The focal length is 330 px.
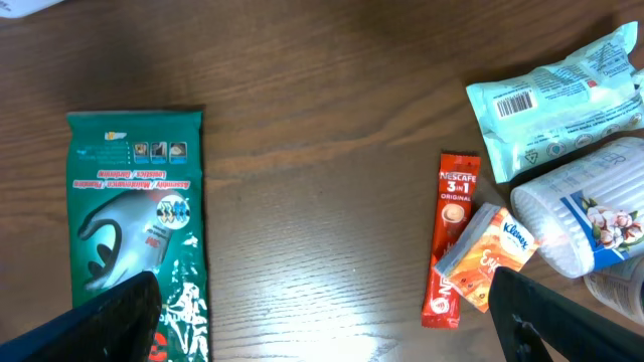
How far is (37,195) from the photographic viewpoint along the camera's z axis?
0.331 meters

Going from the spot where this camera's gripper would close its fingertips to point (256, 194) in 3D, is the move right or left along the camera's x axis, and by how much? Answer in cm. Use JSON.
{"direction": "left", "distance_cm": 5.9}

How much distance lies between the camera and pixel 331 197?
303 millimetres

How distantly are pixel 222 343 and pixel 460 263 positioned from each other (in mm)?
237

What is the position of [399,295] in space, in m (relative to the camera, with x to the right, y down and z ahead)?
(0.075, 0.107, 0.302)

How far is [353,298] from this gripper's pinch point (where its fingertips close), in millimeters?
227

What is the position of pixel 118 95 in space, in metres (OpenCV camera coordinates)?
(-0.197, -0.083, 0.317)

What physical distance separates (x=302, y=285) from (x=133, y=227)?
16.8 cm

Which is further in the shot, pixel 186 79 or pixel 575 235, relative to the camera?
pixel 186 79

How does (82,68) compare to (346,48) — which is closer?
(346,48)

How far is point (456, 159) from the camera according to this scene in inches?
11.20

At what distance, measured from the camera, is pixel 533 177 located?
279 mm

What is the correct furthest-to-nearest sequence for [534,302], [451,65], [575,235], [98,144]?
[98,144], [451,65], [575,235], [534,302]

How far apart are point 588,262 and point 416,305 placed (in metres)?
0.138

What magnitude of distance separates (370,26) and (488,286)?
24.0 centimetres

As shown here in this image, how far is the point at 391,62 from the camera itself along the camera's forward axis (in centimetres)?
29.1

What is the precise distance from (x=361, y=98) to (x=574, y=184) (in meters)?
0.174

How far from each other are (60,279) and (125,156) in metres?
0.154

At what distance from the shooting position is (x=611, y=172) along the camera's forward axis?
0.724 ft

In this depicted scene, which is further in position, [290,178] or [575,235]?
[290,178]

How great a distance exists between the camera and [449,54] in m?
0.286

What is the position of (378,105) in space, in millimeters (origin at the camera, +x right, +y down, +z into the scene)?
(54, -67, 294)

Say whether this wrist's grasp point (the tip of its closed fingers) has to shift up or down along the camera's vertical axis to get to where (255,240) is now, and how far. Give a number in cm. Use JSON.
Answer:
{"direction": "down", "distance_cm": 2.4}

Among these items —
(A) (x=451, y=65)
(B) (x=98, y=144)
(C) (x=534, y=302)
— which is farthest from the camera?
(B) (x=98, y=144)

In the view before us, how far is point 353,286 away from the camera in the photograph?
306 millimetres

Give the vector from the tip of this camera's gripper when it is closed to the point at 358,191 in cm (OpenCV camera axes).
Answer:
(3.7, -2.4, 20.6)

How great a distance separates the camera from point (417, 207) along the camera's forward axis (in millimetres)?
296
